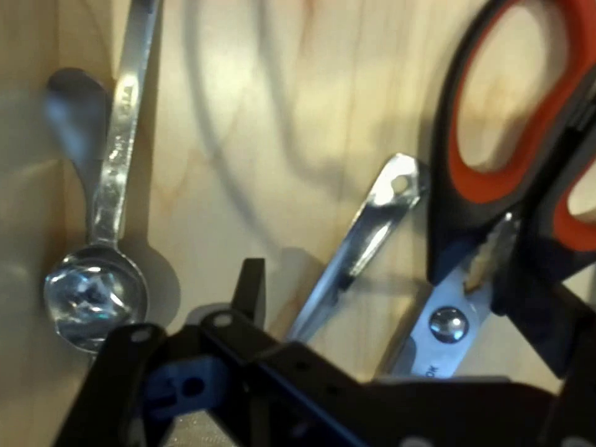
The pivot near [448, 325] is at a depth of 18.4 cm.
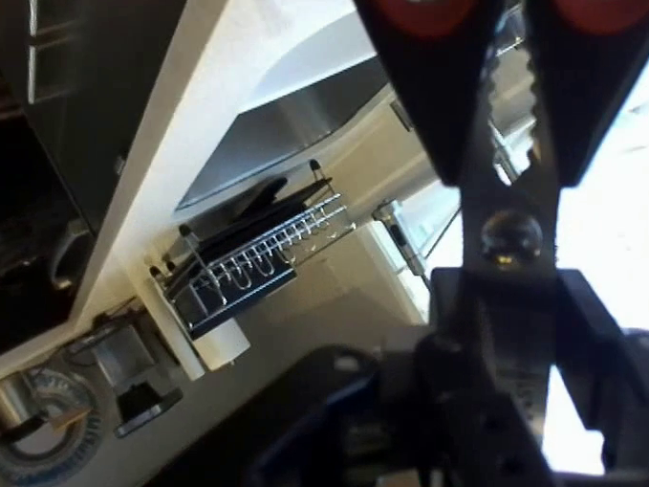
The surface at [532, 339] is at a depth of 14.9 cm.
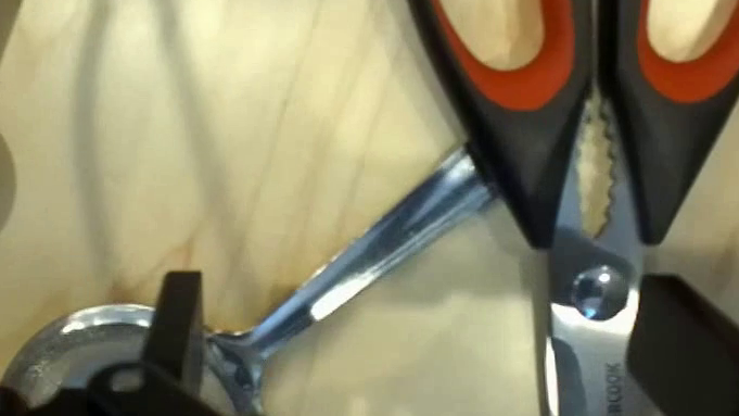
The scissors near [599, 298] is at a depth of 21.0 cm.
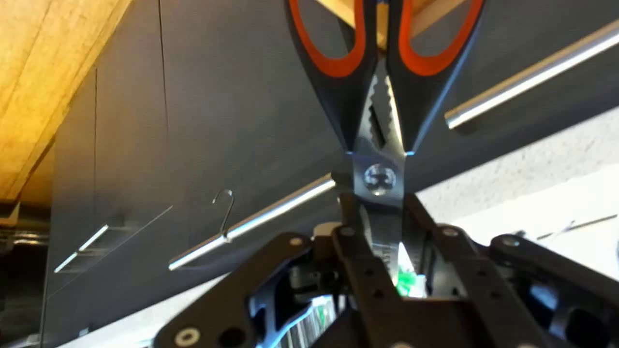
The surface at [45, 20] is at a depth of 104.7 cm.
